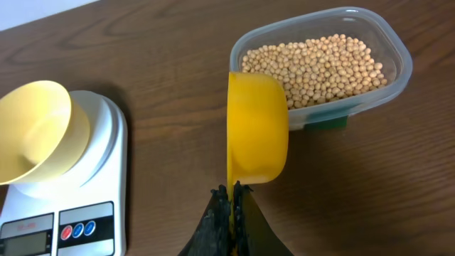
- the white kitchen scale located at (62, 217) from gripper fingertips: 25 centimetres
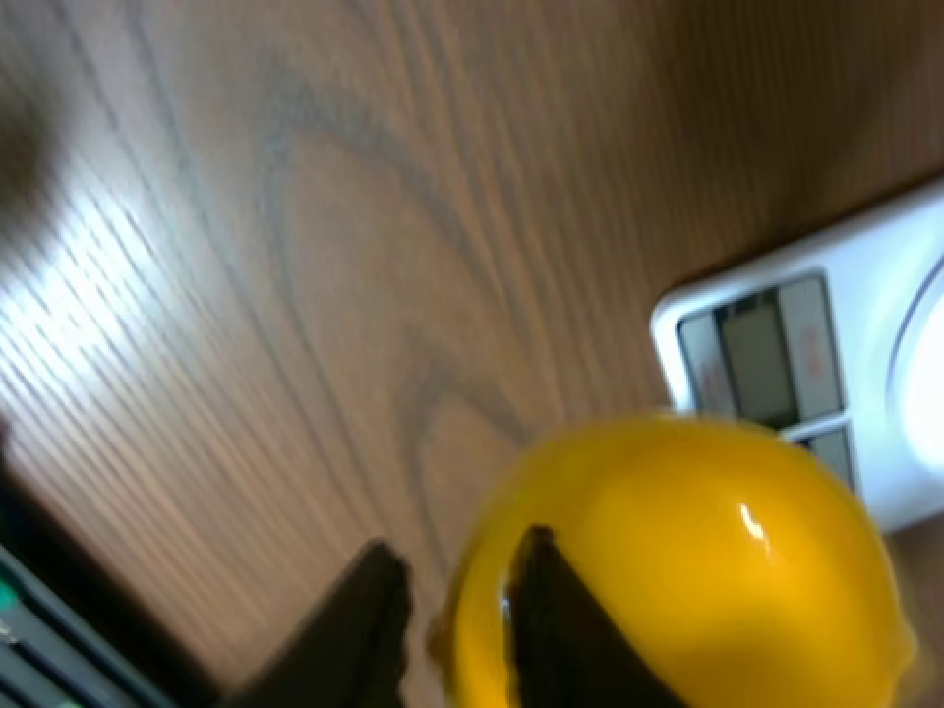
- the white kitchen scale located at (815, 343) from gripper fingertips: 20 centimetres
